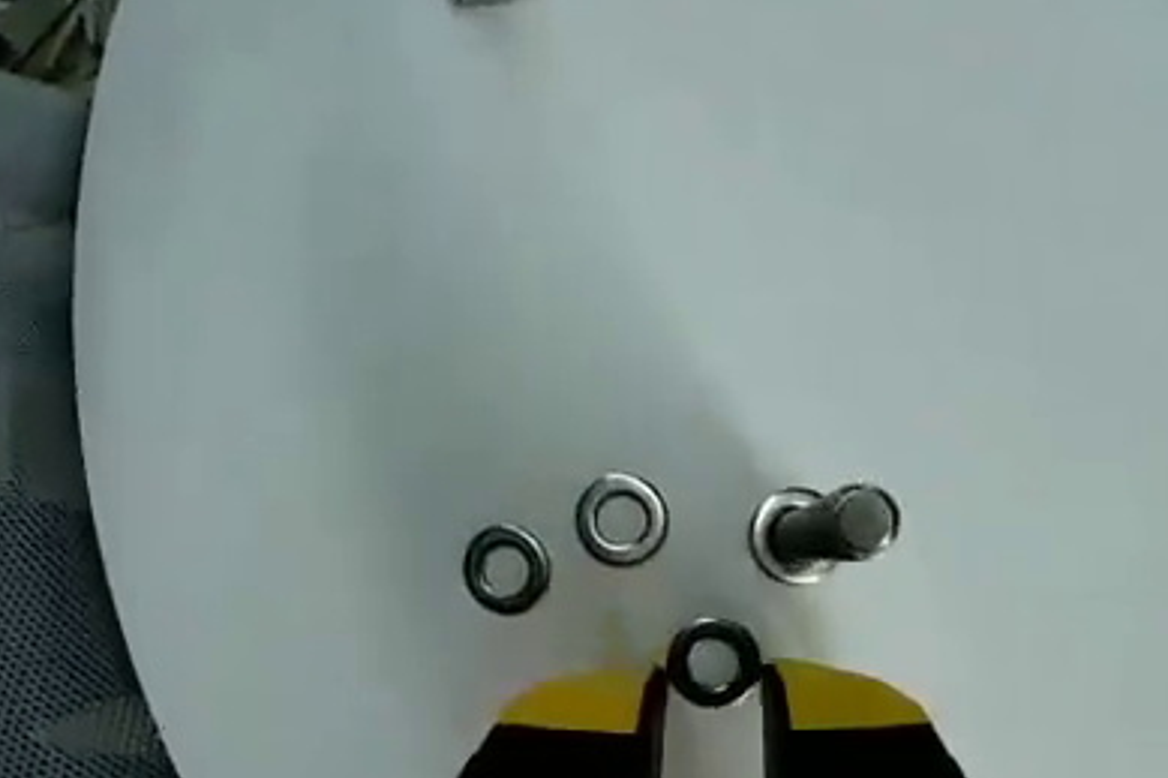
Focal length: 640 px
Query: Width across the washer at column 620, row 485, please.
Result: 1.9 centimetres.
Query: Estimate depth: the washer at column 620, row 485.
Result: 13.6 centimetres.
